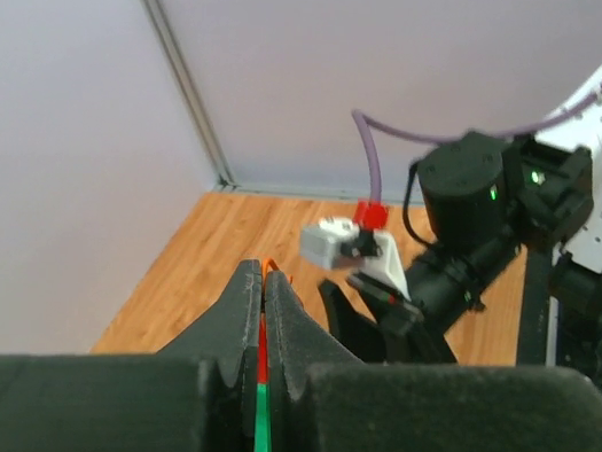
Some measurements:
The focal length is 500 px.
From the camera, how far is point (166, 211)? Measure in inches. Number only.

42.1

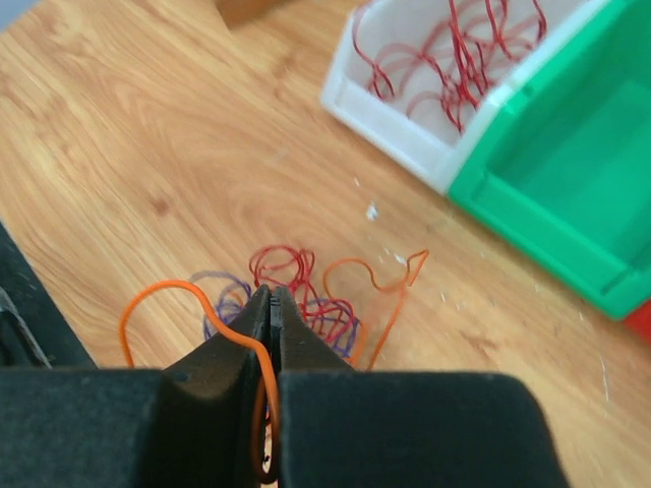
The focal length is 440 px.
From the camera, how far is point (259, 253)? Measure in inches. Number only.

12.9

